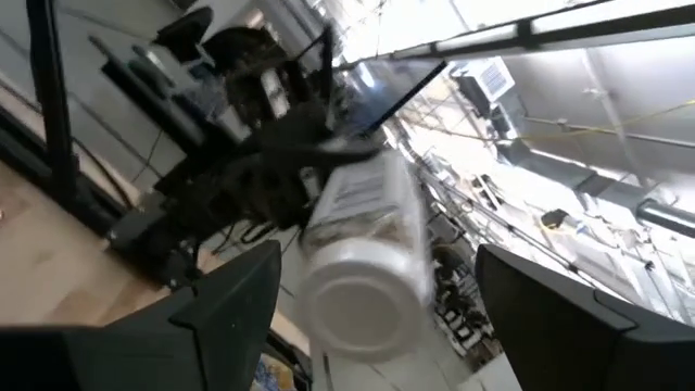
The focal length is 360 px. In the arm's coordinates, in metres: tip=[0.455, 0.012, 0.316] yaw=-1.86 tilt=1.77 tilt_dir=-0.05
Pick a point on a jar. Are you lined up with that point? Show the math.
Jar: at (364, 250)
Going straight down, the gripper lands at: (372, 265)
Offset right in the picture ≈ -0.004 m
Offset up in the picture ≈ 0.004 m
Picture right, in the arm's axes = (cos(yaw), sin(yaw)) = (cos(-1.86), sin(-1.86)) = (-0.285, -0.958)
Picture up, in the arm's axes = (-sin(yaw), cos(yaw)) = (0.958, -0.285)
Move = offset right · picture right + offset up · picture up = -0.004 · (-0.285, -0.958) + 0.004 · (0.958, -0.285) = (0.005, 0.003) m
New position = tip + move = (0.455, 0.012) + (0.005, 0.003) = (0.460, 0.015) m
Length of the move = √(0.005² + 0.003²) = 0.006 m
Lined up (within 0.02 m)? 0.006 < 0.02, so yes
